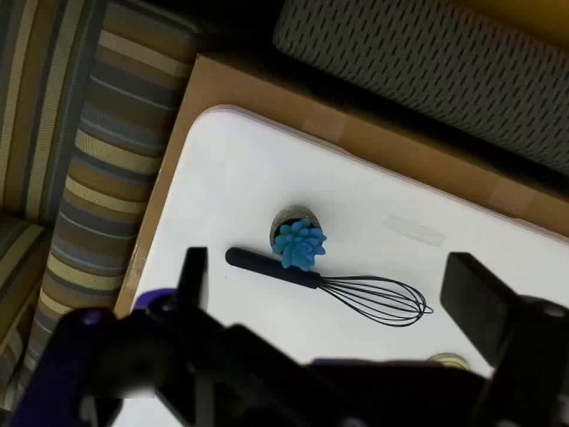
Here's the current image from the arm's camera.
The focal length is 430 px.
Find the real distance, not the image one, between the spot at pixel (x=299, y=124) and the spot at pixel (x=504, y=79).
Roughly 25.8 cm.
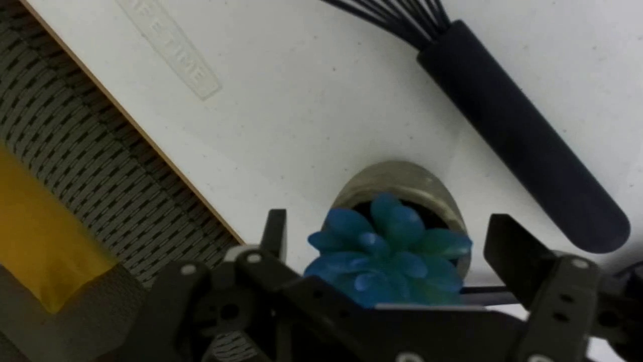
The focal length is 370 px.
Find the real distance, not the image one, between the spot at pixel (x=282, y=264) and the spot at pixel (x=505, y=273).
Roughly 9.1 cm.
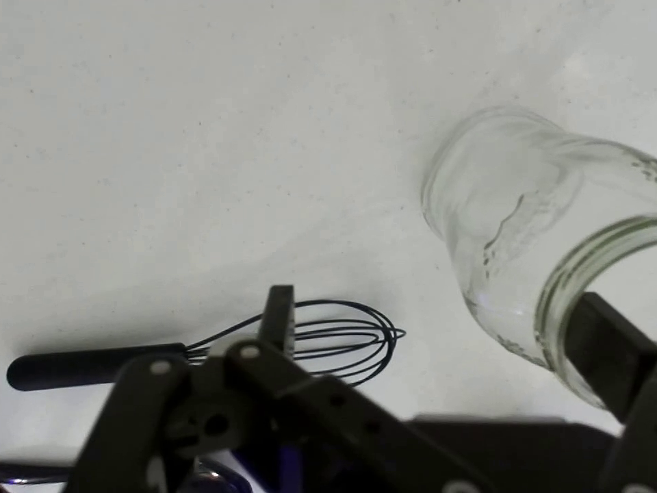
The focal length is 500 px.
Find the real distance, not the image one, between the spot at pixel (x=538, y=472) and the spot at pixel (x=11, y=159).
Roughly 32.7 cm.
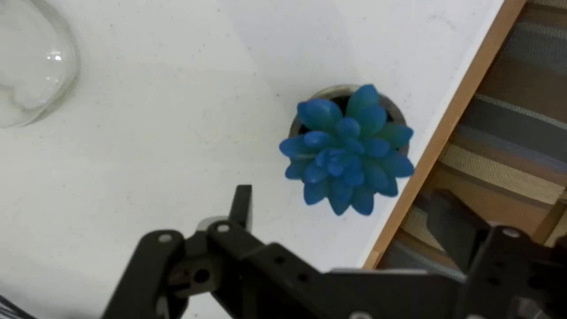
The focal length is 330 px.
Find the real distance, not the image one, between the spot at pixel (x=103, y=280) and the spot at pixel (x=243, y=216).
Roughly 20.1 cm.
